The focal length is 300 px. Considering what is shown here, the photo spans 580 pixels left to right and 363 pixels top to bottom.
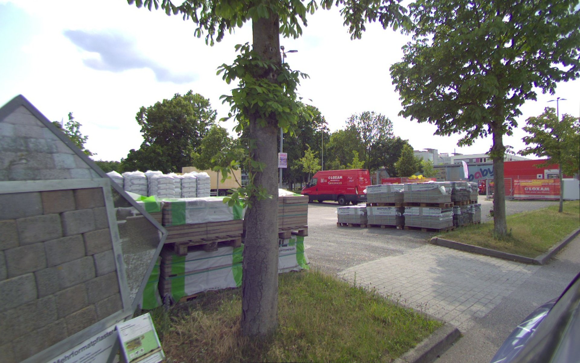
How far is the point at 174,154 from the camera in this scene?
57.5 metres

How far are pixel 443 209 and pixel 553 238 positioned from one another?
2490 millimetres

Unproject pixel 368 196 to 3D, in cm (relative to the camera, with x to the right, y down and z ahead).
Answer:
(271, 58, 986)

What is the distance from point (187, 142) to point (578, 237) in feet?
190

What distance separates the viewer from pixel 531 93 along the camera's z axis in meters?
7.70

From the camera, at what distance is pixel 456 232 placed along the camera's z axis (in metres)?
7.45

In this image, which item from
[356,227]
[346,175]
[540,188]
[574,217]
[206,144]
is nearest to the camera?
[356,227]

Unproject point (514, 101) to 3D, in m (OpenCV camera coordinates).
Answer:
(5.31, -1.70, 6.96)

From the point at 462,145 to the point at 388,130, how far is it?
6839 centimetres

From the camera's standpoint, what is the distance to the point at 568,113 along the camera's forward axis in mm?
13323

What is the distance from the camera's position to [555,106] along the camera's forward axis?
13541mm

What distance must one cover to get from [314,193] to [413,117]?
15993 mm

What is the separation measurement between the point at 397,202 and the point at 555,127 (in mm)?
10199

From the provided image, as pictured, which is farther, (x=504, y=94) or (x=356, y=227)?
(x=356, y=227)

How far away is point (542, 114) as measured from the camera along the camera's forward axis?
46.8 feet

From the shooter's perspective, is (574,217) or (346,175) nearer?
(574,217)

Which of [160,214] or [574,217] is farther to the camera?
[574,217]

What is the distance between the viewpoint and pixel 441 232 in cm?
805

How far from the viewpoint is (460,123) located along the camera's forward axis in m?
8.53

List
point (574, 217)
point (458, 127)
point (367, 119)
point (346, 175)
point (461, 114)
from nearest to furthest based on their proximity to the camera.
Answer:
point (461, 114), point (458, 127), point (574, 217), point (346, 175), point (367, 119)

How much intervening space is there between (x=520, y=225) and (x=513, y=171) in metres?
27.9

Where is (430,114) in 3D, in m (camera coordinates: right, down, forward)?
(3.61, -1.52, 7.48)

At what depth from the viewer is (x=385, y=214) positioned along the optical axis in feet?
31.3
